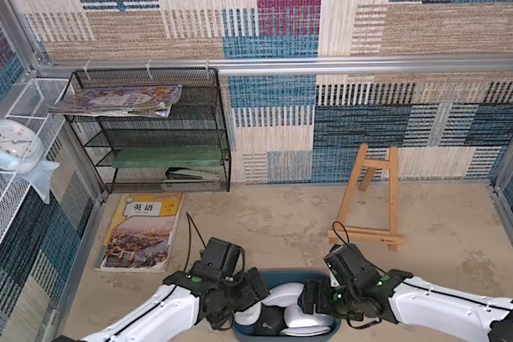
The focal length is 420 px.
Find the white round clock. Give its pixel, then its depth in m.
(14, 146), 0.764 m
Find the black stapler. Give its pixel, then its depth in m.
(174, 172), 1.117 m
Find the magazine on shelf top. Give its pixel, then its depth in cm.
(108, 101), 88.4 cm
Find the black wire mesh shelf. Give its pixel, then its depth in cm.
(174, 151), 113.2 cm
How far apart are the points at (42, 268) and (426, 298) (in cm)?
85.9
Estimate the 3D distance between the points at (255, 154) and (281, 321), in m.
0.493
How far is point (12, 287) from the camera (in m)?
0.874
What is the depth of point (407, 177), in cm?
125.8
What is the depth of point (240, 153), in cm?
117.6
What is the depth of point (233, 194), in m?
1.218
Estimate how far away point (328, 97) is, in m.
1.049
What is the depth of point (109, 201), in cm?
120.0
